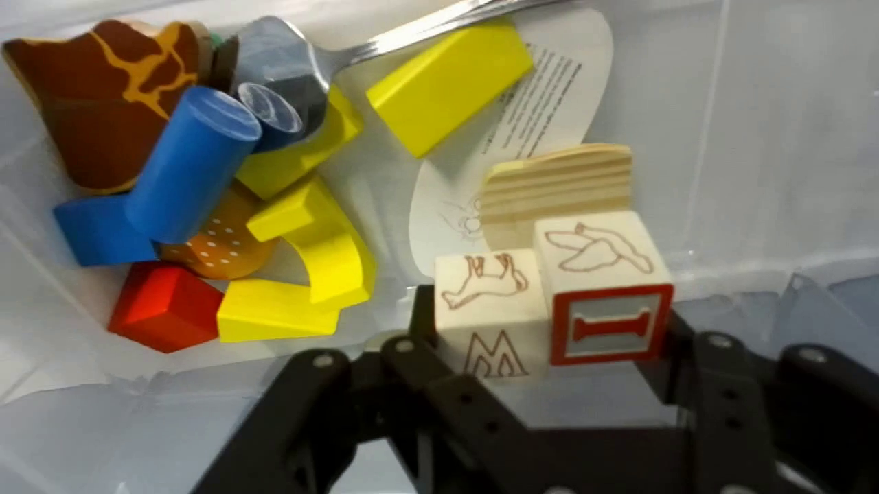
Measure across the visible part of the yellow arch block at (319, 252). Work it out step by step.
Actual size ≈ 6.4 cm
Endpoints: (280, 197), (356, 303)
Size in pixels = sqrt((356 - 280)^2 + (303 - 197)^2) = 130 px
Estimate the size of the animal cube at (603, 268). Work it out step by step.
Actual size ≈ 4.3 cm
Endpoints: (597, 213), (613, 360)
Size in pixels = sqrt((613 - 597)^2 + (360 - 213)^2) = 148 px
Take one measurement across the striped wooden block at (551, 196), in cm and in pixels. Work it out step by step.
Actual size ≈ 6.9 cm
Endpoints: (480, 213), (630, 178)
Size in pixels = sqrt((630 - 480)^2 + (213 - 178)^2) = 154 px
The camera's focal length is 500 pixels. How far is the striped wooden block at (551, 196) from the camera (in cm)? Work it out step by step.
Distance from the camera = focal length * actual size / size in pixels = 500 * 6.9 / 154 = 22.4 cm
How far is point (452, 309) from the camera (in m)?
0.140
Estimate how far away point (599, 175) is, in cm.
22.6
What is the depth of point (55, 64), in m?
0.190
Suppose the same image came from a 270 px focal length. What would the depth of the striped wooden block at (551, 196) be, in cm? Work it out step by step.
Distance from the camera = focal length * actual size / size in pixels = 270 * 6.9 / 154 = 12.1 cm
